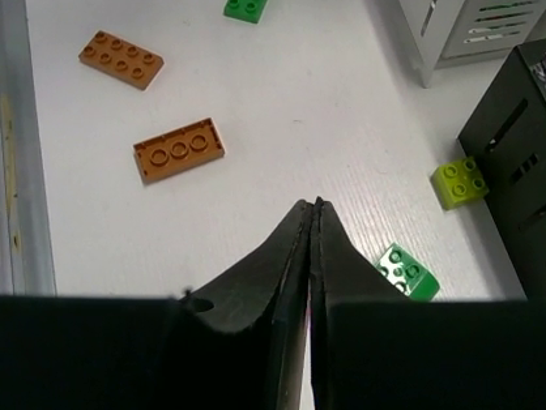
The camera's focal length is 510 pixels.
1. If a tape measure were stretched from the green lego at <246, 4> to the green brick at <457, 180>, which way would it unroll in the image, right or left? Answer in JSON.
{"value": "right"}
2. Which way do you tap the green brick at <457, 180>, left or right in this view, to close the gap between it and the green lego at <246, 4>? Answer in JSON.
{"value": "left"}
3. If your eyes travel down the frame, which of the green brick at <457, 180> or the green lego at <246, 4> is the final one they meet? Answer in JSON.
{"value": "the green brick"}
